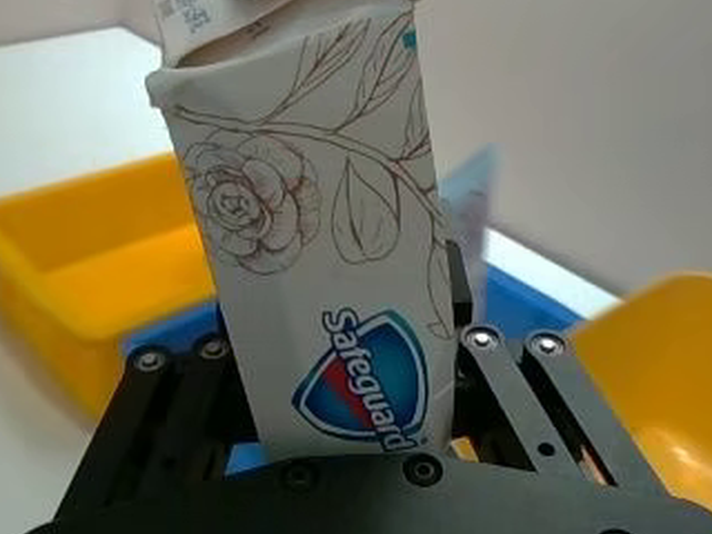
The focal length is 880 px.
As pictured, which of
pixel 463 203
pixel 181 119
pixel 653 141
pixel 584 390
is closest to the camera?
pixel 181 119

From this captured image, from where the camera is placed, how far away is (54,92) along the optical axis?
0.886m

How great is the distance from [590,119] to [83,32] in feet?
2.281

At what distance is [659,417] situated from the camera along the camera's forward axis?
520 mm

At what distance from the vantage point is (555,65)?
2.105 ft

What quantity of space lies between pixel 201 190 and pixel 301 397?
36 millimetres

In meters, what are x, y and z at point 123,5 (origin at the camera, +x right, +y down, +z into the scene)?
(-0.298, -0.335, 1.079)

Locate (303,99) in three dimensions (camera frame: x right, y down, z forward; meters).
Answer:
(-0.007, -0.023, 0.115)

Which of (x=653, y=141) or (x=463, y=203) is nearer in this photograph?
(x=463, y=203)

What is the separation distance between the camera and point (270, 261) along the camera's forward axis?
12.4 centimetres

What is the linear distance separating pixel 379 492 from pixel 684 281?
0.393 metres

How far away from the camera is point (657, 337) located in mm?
485

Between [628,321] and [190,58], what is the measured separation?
38.3 cm

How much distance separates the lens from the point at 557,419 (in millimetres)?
147

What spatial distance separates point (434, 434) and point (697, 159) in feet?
1.648

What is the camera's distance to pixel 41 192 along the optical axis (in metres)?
0.601

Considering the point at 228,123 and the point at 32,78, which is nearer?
the point at 228,123

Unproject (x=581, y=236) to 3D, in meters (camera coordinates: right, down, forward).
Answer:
(0.173, -0.025, 0.685)

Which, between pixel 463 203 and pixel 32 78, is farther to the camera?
pixel 32 78

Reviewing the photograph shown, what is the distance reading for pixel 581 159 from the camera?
2.152 feet

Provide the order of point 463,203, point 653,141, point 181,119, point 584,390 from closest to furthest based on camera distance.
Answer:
point 181,119 → point 584,390 → point 463,203 → point 653,141

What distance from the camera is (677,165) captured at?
599 mm

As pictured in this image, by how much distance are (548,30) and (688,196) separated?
15.4 centimetres
